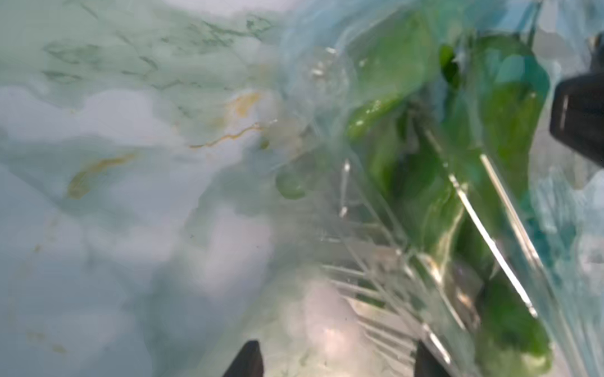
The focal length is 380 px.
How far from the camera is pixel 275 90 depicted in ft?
0.439

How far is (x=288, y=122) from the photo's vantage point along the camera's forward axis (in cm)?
13.5

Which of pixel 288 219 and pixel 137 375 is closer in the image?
pixel 137 375

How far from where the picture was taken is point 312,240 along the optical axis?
138mm

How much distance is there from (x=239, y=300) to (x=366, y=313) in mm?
46

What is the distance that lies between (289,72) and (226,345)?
0.088m

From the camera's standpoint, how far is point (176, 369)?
4.56 inches

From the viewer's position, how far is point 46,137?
0.339ft

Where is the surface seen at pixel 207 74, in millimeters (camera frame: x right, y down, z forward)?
(-30, -36, 123)

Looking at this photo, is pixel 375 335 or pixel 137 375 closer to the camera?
pixel 137 375

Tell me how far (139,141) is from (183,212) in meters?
0.023

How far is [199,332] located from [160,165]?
0.048 meters

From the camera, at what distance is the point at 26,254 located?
3.99 inches

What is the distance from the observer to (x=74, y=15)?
0.351ft

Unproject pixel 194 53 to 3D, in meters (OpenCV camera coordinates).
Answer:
(-0.034, -0.042, 0.121)

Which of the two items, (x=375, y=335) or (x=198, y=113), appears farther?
(x=375, y=335)

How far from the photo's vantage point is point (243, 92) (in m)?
0.128

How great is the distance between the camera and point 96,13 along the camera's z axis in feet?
0.359

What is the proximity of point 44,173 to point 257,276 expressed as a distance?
0.066 metres

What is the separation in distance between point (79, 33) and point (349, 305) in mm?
120

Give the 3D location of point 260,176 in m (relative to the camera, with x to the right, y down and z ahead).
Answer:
(-0.013, -0.004, 0.130)
